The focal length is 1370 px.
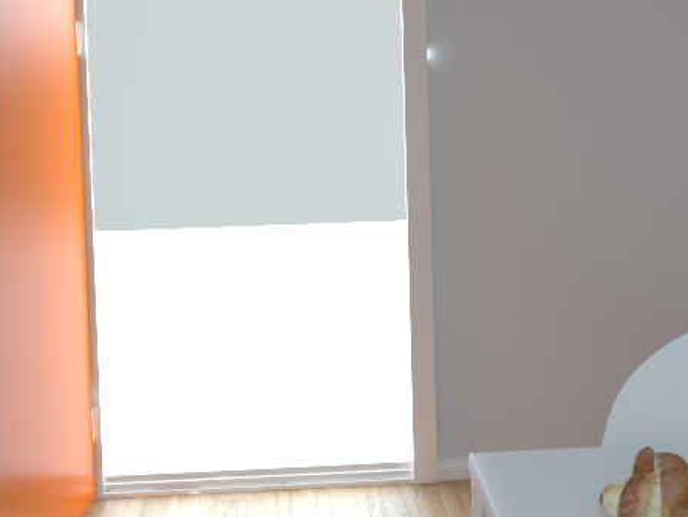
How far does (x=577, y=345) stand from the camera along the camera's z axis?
3.85 m

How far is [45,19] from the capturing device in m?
3.30

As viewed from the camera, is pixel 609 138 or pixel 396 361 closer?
pixel 609 138

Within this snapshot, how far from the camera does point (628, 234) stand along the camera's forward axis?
3.80 metres

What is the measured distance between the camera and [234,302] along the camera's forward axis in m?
12.2

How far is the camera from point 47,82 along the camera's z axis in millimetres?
3315

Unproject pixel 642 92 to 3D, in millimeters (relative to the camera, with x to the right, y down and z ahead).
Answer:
(826, -458, 3742)

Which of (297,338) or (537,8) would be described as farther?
(297,338)

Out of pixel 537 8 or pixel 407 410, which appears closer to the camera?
pixel 537 8

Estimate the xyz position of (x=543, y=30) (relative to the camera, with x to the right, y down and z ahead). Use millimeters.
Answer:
(548, -624, 3705)

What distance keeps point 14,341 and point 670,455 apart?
200 cm

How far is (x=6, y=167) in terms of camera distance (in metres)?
2.99

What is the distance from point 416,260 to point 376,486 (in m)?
0.63

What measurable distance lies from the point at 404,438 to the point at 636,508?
6796 millimetres

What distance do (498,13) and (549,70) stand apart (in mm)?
212

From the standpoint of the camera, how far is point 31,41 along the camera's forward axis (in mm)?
3180

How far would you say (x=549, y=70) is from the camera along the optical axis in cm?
372

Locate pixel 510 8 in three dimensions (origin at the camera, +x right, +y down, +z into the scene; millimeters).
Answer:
(457, -682, 3691)

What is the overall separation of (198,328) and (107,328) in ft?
2.49

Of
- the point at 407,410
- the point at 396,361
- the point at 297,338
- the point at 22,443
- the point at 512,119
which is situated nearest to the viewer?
the point at 22,443

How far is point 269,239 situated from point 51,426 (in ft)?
41.2

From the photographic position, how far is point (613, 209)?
3792 mm

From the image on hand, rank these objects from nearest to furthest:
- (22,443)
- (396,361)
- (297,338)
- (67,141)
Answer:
(22,443), (67,141), (396,361), (297,338)
